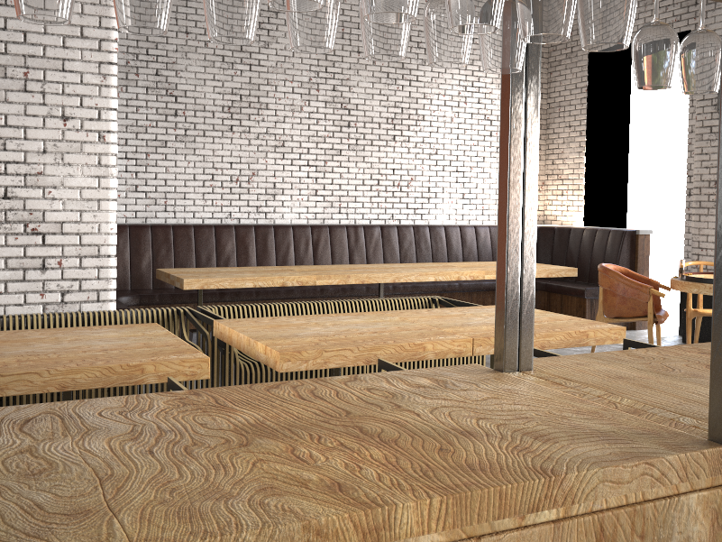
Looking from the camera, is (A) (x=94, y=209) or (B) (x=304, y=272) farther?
(B) (x=304, y=272)

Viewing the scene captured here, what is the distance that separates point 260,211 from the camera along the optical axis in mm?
9045

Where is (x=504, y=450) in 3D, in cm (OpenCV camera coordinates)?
(22, 27, 122)

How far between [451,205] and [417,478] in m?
9.23

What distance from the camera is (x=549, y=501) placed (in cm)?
111

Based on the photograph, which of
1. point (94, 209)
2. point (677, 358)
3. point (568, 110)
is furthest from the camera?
point (568, 110)

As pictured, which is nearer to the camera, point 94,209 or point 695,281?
point 94,209

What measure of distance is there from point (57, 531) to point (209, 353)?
3681mm

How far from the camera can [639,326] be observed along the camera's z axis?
30.0 ft

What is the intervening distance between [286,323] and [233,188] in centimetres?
487

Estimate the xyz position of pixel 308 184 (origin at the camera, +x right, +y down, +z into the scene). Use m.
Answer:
(-0.61, -1.01, 9.28)

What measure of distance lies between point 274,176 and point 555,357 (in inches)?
291

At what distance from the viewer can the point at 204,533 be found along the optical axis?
907 millimetres

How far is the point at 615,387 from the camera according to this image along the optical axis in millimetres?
1657

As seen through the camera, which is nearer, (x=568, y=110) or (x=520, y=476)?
(x=520, y=476)

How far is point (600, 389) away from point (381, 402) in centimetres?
47

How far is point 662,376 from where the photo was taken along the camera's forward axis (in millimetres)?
1769

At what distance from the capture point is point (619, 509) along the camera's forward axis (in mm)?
1163

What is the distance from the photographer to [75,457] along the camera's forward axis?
3.79ft

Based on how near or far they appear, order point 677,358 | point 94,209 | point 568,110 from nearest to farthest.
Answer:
point 677,358
point 94,209
point 568,110

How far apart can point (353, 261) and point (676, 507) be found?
7839 millimetres

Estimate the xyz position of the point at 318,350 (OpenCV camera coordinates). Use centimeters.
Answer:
(-19, 35, 354)

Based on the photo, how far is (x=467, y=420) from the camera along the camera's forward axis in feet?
4.55
